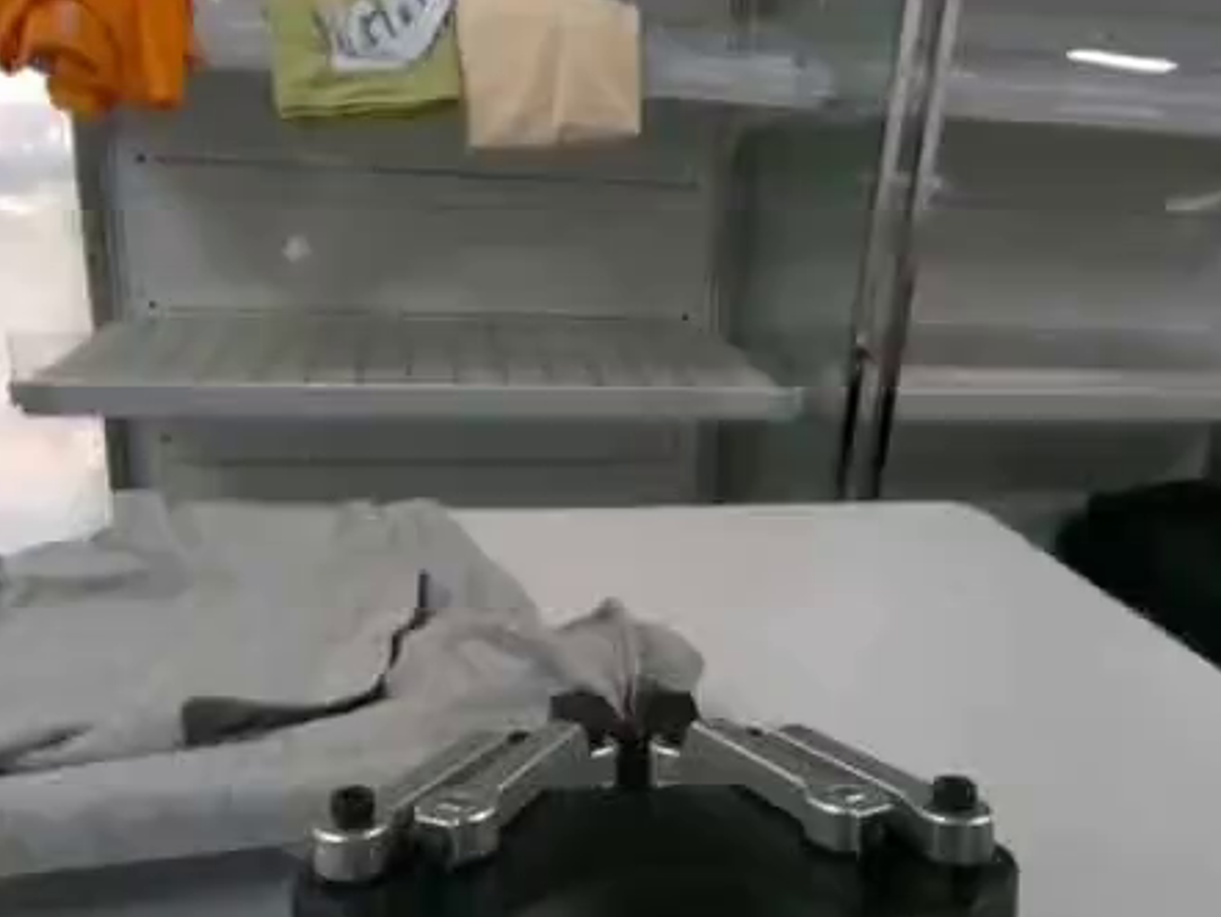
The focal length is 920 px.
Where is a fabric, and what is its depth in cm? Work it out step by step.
Pixel: (360, 40)
Opposite edges: (273, 54), (453, 46)
Size in pixels = √((453 - 273)² + (54 - 46)²) = 180 px
Real size ≈ 18.0 cm
Distance from the camera = focal length · real size / size in pixels = 920 · 18.0 / 180 = 92.0 cm
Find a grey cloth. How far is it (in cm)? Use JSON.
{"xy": [17, 664], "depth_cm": 36.5}
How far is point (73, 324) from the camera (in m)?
1.329
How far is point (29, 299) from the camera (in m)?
1.340
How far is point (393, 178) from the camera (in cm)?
132.7
